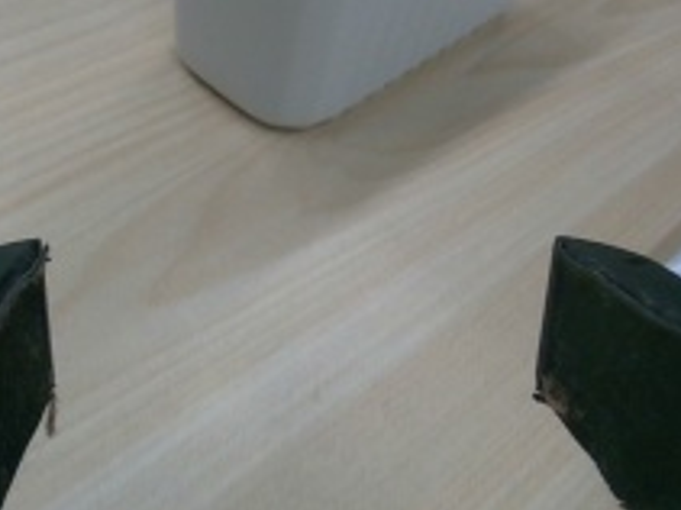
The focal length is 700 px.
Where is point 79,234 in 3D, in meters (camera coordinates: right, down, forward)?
(-0.075, -0.006, 0.193)

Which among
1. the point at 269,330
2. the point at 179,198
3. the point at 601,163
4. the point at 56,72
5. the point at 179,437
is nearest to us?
the point at 179,437

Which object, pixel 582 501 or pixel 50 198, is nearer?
pixel 582 501

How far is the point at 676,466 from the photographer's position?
0.080 meters

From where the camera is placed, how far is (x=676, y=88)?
29.5 centimetres

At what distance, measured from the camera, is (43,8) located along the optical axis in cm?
25.4

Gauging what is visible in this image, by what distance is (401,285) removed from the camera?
0.206 m

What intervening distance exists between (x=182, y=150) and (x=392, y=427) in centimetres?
10.9

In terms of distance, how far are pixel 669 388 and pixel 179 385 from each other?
0.391ft

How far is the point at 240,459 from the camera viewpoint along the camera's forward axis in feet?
0.537

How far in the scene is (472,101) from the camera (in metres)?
0.266

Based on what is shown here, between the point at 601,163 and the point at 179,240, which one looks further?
the point at 601,163

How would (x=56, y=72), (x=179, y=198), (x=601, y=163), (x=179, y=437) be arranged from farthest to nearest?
(x=601, y=163) → (x=56, y=72) → (x=179, y=198) → (x=179, y=437)

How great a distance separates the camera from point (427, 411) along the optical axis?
182mm

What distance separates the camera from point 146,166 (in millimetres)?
214

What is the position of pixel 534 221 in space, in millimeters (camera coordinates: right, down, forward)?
(60, -11, 233)

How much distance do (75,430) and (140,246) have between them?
0.057 metres

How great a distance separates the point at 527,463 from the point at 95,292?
4.64 inches

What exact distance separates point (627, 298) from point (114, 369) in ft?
0.408

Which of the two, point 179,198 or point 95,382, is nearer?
point 95,382

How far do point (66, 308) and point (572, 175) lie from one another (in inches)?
6.74

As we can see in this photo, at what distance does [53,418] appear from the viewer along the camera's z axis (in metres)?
0.158

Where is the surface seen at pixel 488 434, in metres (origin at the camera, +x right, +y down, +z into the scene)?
(0.036, 0.044, 0.182)
